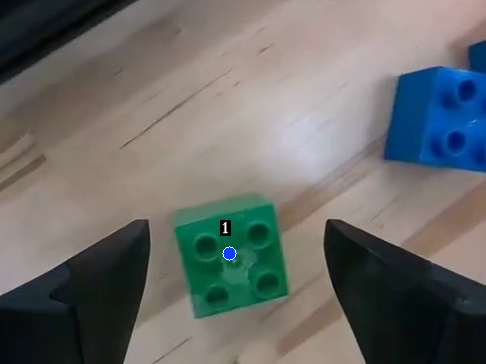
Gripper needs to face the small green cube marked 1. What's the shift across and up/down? I'd say 0.4 cm to the left and 0.2 cm down.
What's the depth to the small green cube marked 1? 10.4 cm from the camera.
